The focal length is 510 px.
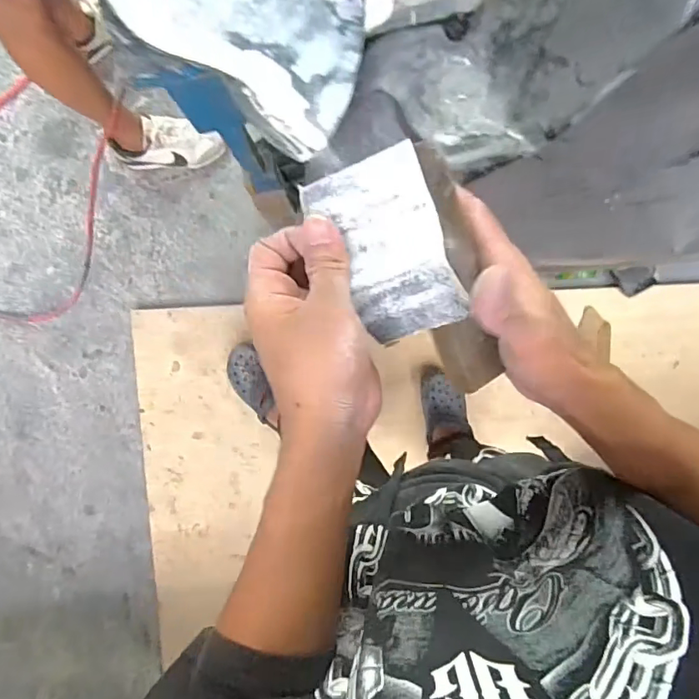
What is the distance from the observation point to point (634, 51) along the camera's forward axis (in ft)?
1.67

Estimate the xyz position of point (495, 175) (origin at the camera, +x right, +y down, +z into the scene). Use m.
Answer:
(0.218, -0.250, 0.764)

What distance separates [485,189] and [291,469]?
628 mm

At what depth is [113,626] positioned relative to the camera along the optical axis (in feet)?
4.56

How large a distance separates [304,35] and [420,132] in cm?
17.4

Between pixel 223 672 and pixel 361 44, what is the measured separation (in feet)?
2.16

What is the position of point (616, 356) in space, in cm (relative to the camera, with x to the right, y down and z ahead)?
(70.8, 2.5, 131.4)

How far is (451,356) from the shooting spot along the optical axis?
12.81 inches

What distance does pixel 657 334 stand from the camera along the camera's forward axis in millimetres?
1303

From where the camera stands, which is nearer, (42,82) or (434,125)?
(434,125)

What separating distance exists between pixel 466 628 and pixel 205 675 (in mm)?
167

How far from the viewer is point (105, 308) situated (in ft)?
4.49

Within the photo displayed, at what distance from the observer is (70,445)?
4.502 ft

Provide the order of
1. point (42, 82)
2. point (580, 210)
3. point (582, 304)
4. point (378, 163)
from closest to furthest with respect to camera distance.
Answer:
point (378, 163), point (580, 210), point (42, 82), point (582, 304)

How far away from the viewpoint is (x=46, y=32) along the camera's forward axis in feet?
3.16

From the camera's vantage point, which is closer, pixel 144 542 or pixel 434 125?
pixel 434 125

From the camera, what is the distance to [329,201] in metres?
0.30

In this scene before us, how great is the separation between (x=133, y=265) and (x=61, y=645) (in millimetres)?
1064

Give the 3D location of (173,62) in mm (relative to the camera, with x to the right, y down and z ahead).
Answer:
(-206, -336, 651)

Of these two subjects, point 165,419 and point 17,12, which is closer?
point 17,12

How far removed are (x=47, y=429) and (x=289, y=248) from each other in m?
1.33

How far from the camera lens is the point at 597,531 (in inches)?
13.24

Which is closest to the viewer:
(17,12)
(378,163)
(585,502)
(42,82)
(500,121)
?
(378,163)
